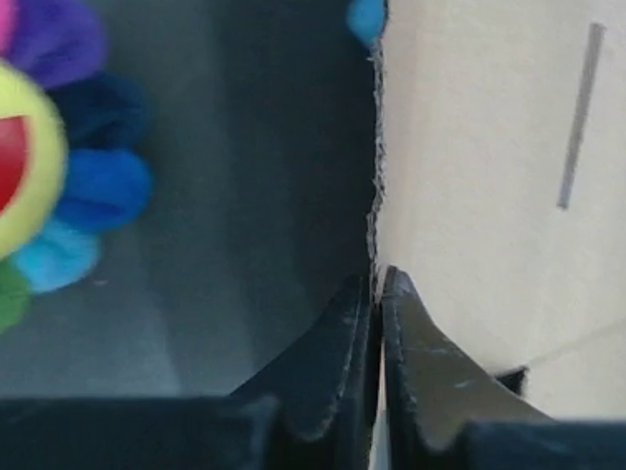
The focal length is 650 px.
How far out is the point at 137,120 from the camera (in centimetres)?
13.3

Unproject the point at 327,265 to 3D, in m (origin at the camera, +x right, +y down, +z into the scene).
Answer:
(0.004, 0.008, 0.180)

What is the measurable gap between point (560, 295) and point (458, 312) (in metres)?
0.05

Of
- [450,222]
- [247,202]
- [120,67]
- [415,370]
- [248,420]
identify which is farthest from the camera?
[450,222]

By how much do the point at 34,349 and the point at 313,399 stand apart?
85 millimetres

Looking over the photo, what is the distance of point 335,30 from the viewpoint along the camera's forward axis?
166 millimetres

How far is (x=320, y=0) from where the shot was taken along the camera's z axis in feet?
0.53

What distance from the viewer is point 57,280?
0.443 feet

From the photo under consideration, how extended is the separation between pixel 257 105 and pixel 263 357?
0.07 m

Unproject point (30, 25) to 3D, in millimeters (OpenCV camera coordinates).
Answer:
(-49, -36, 115)

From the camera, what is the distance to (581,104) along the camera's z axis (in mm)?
213

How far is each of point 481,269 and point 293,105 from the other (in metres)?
0.09

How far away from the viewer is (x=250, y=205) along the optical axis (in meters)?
0.16

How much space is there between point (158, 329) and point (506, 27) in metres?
0.13

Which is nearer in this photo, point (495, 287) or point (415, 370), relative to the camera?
point (415, 370)

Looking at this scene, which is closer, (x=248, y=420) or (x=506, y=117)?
(x=248, y=420)

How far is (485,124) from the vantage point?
19.6cm

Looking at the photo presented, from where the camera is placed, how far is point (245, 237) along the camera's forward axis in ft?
0.54

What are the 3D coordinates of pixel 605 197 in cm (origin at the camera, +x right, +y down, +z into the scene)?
(10.8, -1.4, 23.1)

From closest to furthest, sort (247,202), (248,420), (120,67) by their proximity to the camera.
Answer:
(248,420) → (120,67) → (247,202)

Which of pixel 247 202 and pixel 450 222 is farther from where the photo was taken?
pixel 450 222

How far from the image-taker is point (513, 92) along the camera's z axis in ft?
0.65

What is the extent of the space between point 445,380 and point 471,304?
13.1cm
